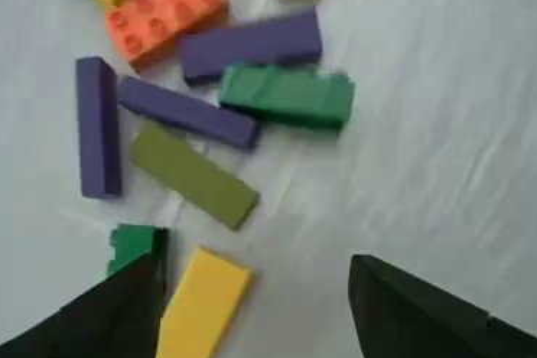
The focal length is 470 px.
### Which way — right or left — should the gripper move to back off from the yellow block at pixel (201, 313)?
right

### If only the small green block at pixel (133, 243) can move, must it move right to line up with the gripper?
yep

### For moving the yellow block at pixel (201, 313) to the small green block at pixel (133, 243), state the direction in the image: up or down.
up

